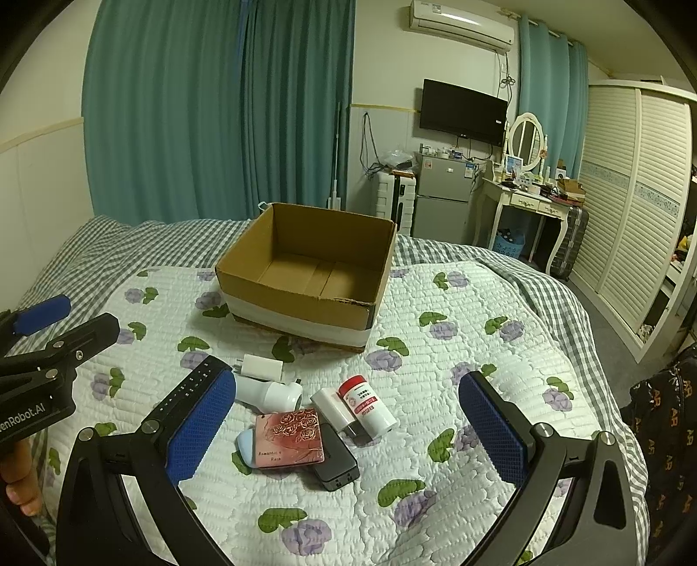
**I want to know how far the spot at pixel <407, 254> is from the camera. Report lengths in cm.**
55.8 centimeters.

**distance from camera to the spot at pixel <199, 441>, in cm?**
6.9 centimeters.

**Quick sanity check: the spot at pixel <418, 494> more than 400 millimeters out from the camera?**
No.

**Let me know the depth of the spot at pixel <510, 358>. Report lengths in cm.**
33.0 centimeters.

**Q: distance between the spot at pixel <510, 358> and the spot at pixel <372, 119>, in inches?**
81.9 inches.

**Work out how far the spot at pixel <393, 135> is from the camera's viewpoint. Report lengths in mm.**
1856 millimeters.

